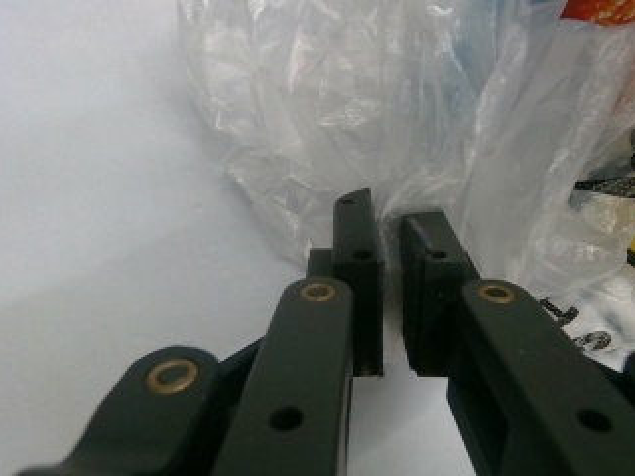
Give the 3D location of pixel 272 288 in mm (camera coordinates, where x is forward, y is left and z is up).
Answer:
(123, 12, -14)

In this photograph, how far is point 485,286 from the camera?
74 millimetres

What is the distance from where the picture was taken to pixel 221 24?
122 millimetres

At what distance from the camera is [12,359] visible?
0.106 metres

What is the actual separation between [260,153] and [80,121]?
0.186 feet

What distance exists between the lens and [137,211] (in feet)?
0.407

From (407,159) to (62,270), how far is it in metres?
0.092

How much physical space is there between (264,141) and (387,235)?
43 mm

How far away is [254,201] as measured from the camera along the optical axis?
0.380ft

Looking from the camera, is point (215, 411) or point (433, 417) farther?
point (433, 417)

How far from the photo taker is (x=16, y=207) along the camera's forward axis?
11.8cm

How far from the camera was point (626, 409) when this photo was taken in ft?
0.157

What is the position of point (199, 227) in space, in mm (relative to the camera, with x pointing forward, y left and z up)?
(126, 33, 3)

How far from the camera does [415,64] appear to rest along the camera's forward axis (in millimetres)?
107

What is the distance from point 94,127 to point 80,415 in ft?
0.258

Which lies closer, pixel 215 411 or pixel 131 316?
pixel 215 411

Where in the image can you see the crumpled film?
(330,110)

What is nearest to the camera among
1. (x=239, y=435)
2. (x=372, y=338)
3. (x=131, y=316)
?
(x=239, y=435)
